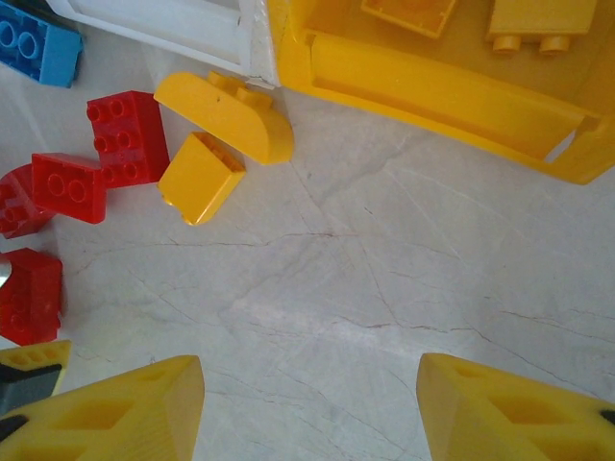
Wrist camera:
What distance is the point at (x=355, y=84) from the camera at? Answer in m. 0.138 m
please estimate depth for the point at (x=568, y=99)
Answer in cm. 14.6 cm
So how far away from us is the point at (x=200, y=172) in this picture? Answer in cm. 19.3 cm
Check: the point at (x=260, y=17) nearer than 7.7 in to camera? yes
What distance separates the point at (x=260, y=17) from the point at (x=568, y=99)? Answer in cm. 12.1 cm
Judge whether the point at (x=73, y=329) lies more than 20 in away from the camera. no
